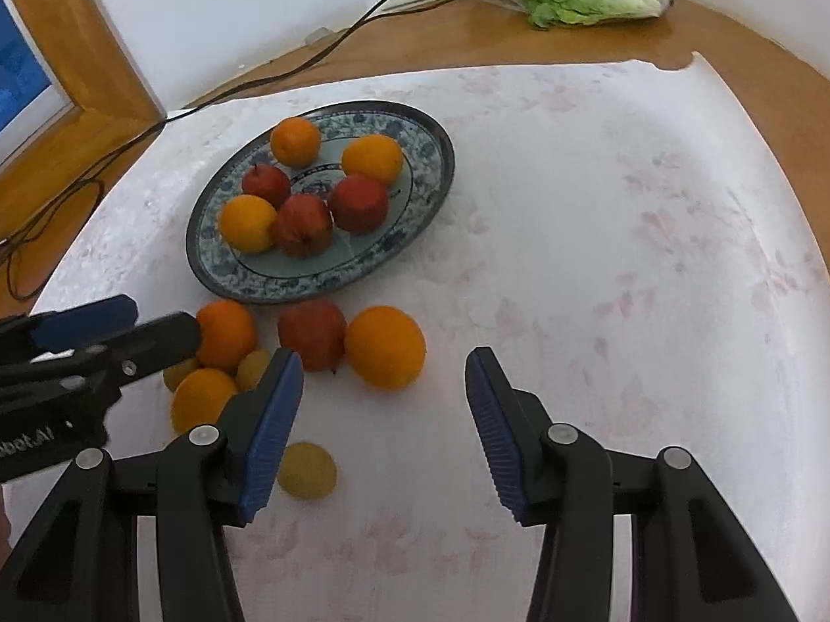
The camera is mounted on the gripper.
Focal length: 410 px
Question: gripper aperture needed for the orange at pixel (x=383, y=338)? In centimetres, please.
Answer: 3.4

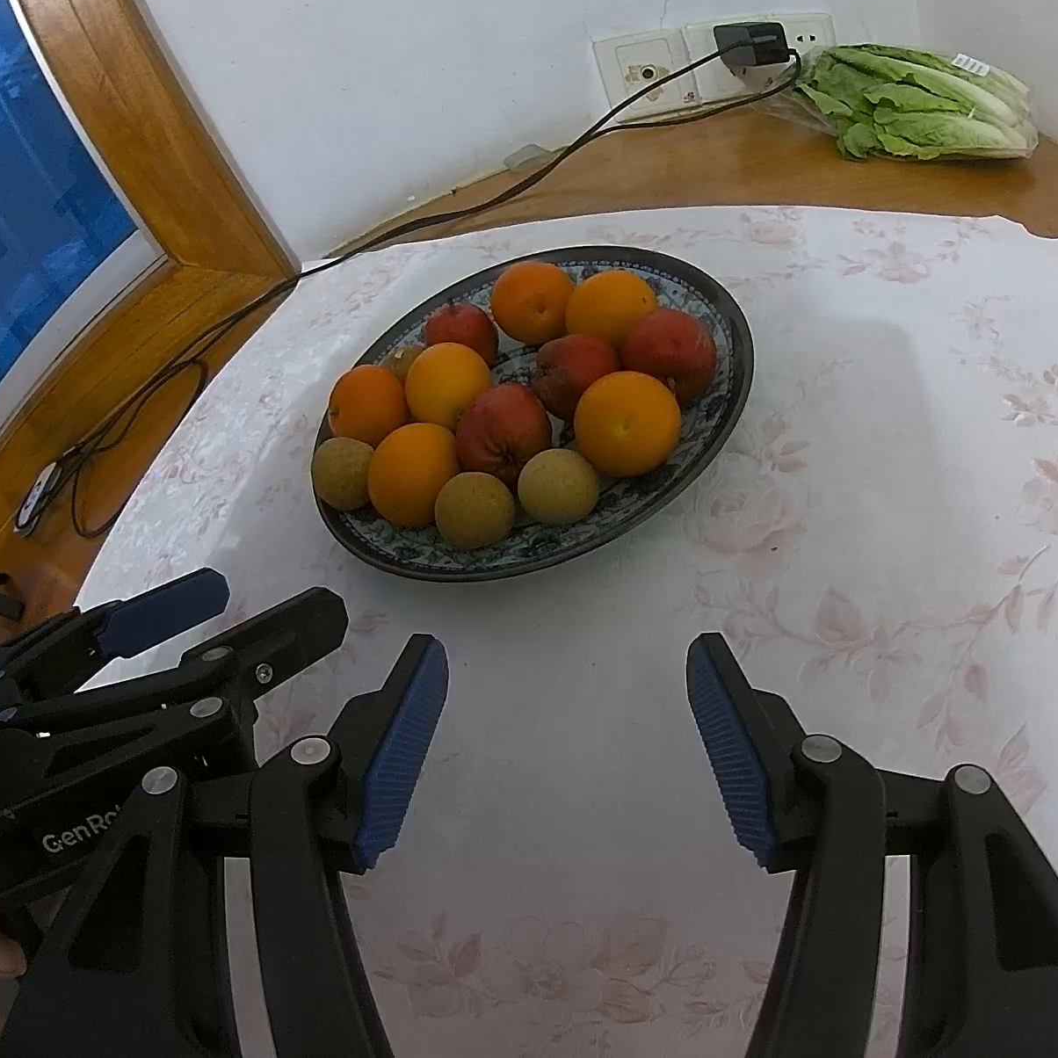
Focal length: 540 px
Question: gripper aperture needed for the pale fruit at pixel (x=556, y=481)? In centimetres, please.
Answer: 2.4

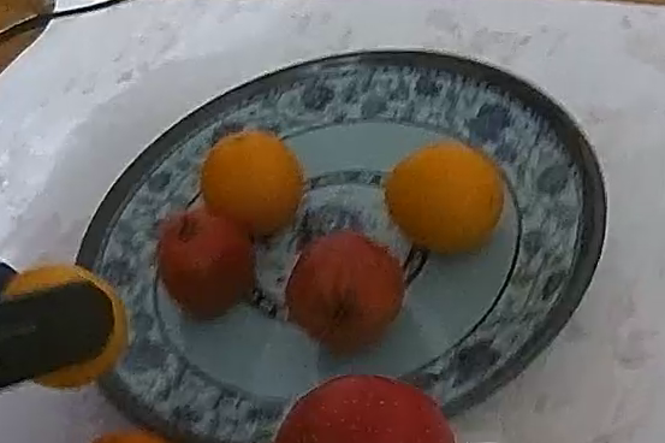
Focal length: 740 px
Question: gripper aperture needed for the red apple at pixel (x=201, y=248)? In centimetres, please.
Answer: 3.0

